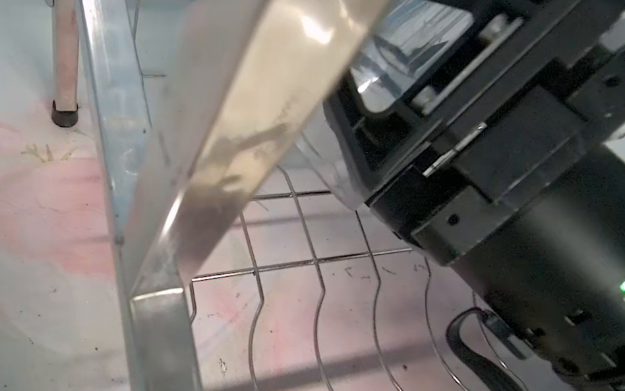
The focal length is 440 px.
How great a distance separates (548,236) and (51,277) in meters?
0.208

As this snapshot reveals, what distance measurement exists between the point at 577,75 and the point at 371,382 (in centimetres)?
19.2

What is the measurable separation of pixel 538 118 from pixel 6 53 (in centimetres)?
28.7

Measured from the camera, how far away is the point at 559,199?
5.33 inches

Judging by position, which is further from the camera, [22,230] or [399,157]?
[22,230]

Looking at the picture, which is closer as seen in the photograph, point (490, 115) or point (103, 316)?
point (490, 115)

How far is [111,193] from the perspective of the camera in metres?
0.087

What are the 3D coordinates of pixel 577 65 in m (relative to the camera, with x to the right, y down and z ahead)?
(0.057, -0.027, 0.130)

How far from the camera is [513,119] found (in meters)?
0.127

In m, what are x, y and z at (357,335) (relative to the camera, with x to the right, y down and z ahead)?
(0.024, 0.081, 0.282)

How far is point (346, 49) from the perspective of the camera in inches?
2.30

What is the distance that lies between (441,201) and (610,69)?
0.042 m

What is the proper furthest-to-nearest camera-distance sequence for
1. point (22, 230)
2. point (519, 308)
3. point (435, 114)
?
point (22, 230), point (519, 308), point (435, 114)

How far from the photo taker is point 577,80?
130mm

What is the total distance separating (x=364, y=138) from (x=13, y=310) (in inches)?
7.18

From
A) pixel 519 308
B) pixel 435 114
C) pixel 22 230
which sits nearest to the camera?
pixel 435 114

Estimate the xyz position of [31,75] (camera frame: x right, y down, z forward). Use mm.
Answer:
(-180, -74, 257)

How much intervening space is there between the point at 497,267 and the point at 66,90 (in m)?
0.220

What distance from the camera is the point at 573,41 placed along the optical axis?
0.387 ft

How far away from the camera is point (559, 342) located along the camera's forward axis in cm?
14.4

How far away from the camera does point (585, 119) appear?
0.128m

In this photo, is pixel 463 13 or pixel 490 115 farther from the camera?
pixel 463 13

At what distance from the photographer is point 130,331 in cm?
7.6
